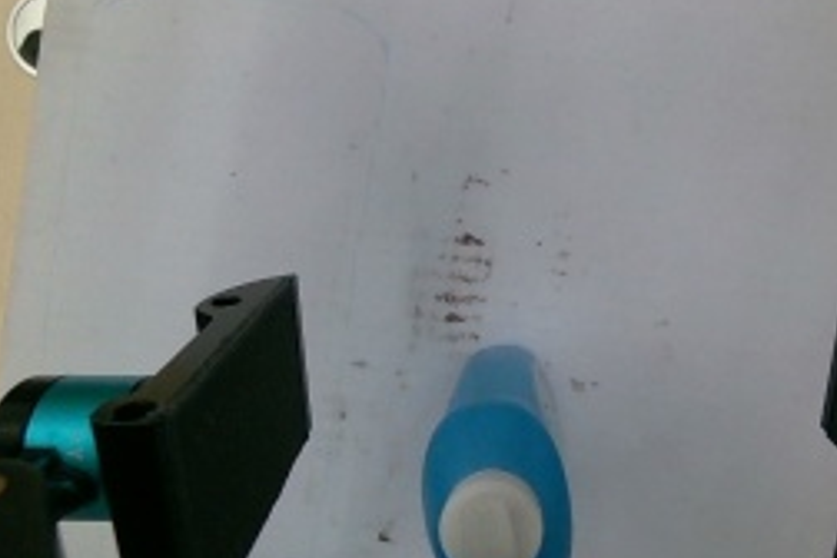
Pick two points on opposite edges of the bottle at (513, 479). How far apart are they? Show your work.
Physical size ≈ 4.9 cm
Opposite edges: (423, 479), (566, 479)
Apparent size = 566 - 423 = 143 px
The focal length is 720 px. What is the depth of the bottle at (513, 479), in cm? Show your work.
Depth = focal length * physical size / apparent size = 720 * 4.9 / 143 = 24.7 cm
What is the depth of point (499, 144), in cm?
41.1
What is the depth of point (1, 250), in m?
0.449
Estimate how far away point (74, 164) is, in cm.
42.2
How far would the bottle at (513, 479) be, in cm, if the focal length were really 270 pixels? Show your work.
Depth = focal length * physical size / apparent size = 270 * 4.9 / 143 = 9.3 cm
